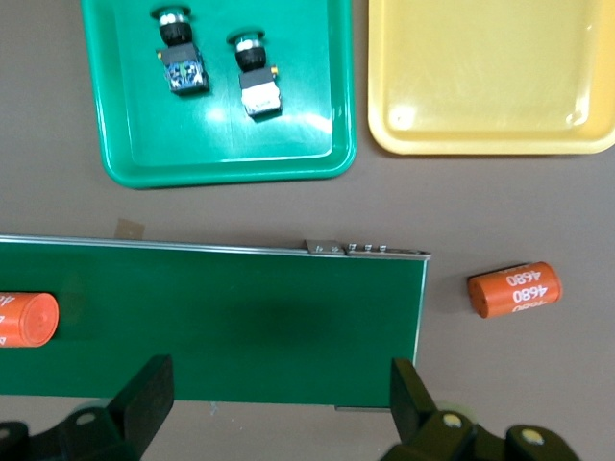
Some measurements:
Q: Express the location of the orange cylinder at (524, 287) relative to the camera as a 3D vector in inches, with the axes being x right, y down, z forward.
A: 8.7, 2.3, 15.1
